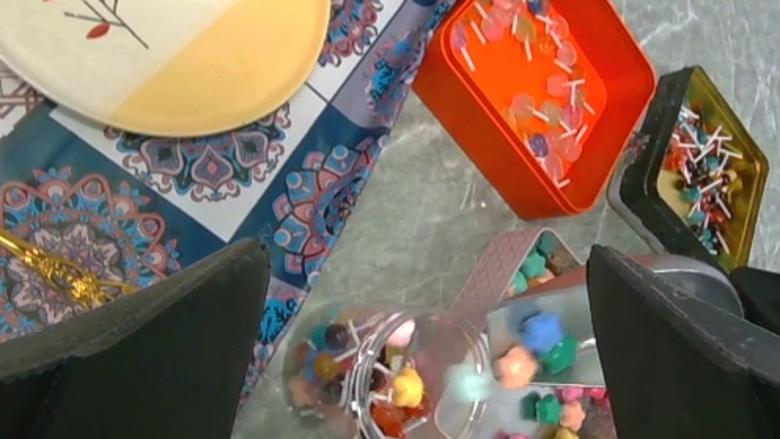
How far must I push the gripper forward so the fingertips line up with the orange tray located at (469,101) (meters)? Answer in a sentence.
In the gripper's forward direction, the gap from the tips to the orange tray measures 0.244 metres.
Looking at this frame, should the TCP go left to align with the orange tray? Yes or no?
no
